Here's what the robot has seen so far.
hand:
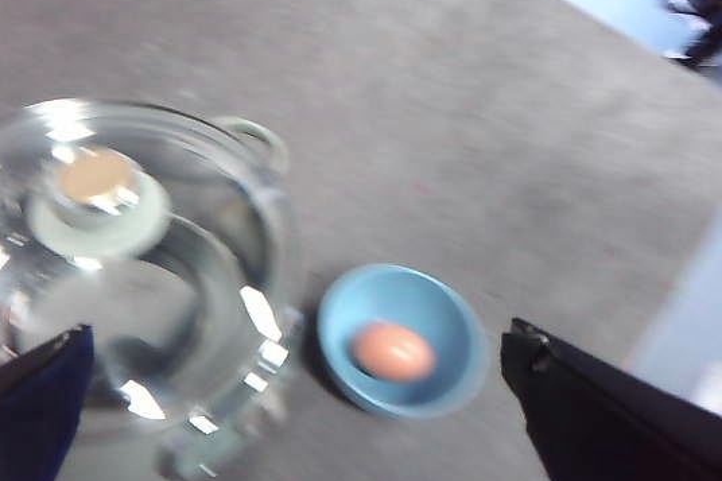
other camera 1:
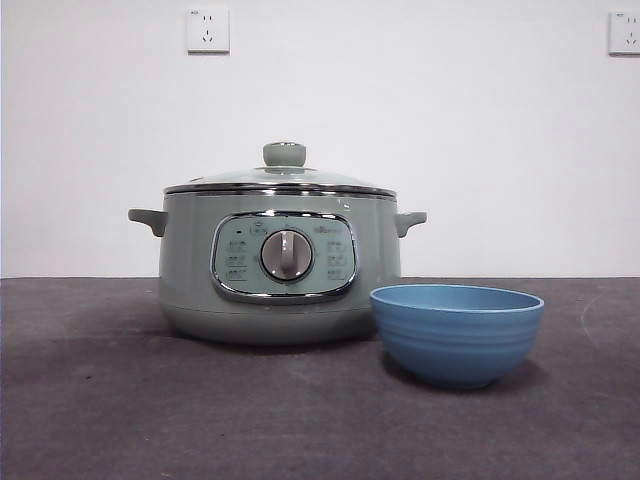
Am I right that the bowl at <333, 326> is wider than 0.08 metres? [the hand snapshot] Yes
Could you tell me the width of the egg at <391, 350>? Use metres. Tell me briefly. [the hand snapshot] I'd say 0.044 metres.
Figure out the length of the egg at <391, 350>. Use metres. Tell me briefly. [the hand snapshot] My estimate is 0.065 metres.
